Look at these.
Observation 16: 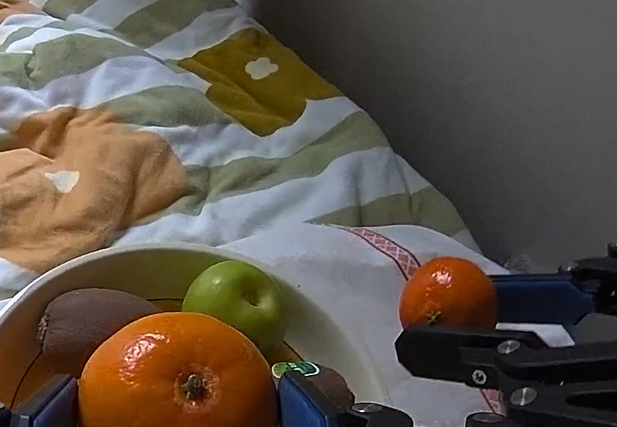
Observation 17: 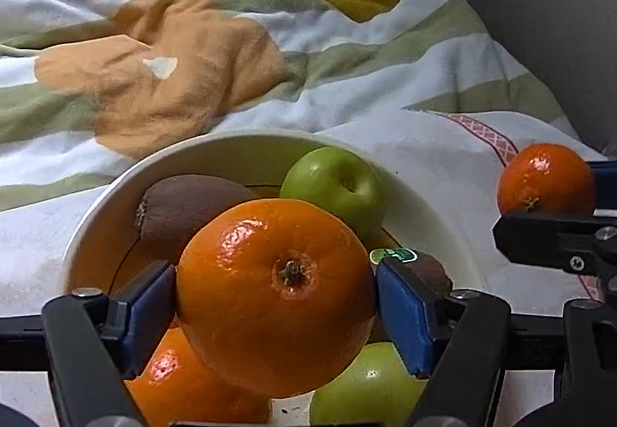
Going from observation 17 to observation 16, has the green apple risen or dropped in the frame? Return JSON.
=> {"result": "dropped"}
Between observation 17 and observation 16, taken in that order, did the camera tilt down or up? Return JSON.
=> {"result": "up"}
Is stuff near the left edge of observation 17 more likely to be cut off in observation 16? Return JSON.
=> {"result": "yes"}
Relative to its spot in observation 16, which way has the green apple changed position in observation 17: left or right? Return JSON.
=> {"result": "right"}
